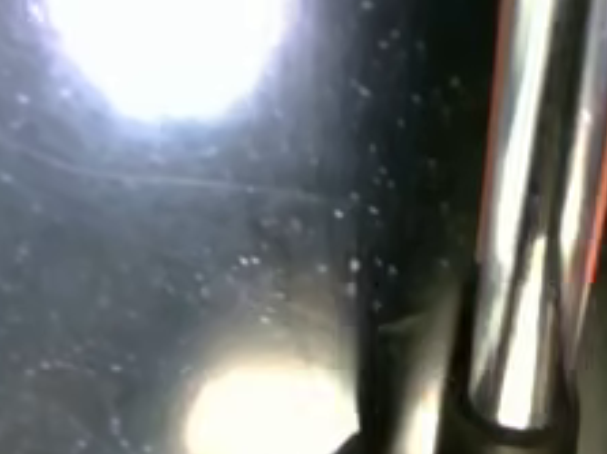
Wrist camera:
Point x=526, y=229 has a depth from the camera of 8.0 centimeters.
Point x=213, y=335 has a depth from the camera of 9.9 centimeters.
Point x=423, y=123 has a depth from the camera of 8.2 centimeters.
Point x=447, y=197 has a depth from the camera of 8.5 centimeters.
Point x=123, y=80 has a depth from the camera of 8.7 centimeters.
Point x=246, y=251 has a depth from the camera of 9.4 centimeters.
